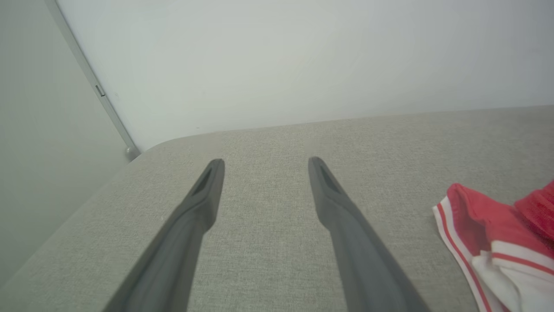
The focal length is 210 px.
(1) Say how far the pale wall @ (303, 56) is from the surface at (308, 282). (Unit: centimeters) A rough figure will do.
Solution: 51
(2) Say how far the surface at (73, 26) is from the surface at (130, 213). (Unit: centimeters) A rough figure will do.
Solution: 66
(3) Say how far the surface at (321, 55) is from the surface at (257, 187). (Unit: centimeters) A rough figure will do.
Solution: 41
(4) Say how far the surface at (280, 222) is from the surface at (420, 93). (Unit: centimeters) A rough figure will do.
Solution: 54
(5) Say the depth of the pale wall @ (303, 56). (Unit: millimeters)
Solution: 543
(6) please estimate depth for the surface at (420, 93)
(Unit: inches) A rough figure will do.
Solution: 22
